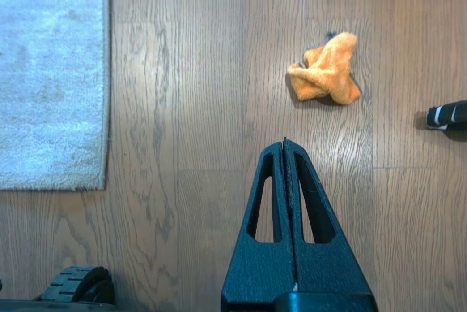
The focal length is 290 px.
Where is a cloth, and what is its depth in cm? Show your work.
Position in the image: (324, 69)
Edges: (287, 72), (350, 68)
Span in the image = √((350 − 287)² + (72 − 68)²) = 63 px
True span ≈ 11.3 cm
Depth = focal length × true span / span in the image = 290 × 11.3 / 63 = 52.0 cm
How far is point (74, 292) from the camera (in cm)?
44.7
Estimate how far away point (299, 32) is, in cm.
56.3
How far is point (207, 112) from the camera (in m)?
0.56
